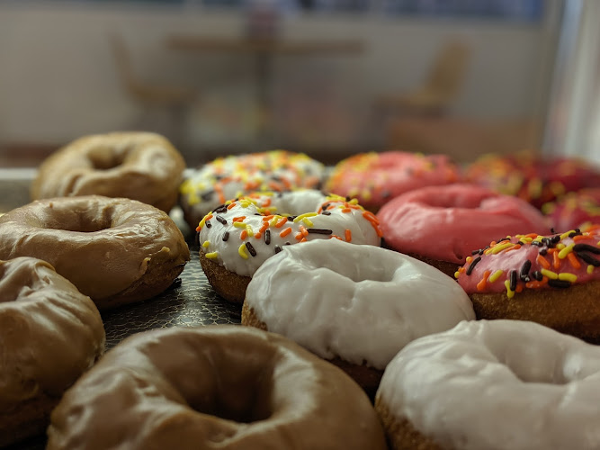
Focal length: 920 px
> Next: overall length of the donut seen at (352,302).
9.6 centimetres
> Quick question, how long is the pink frosted donut seen at (454,222)?
8.4 centimetres
> Before I go further, how long is the chocolate frosted donut seen at (113,169)?
8.6 centimetres
> Taking depth into account, what's the distance between the pink frosted donut seen at (454,222) and the donut seen at (352,302)?
10.8 centimetres
> Which one is closer up, the donut seen at (352,302) or the pink frosted donut seen at (454,222)?
the donut
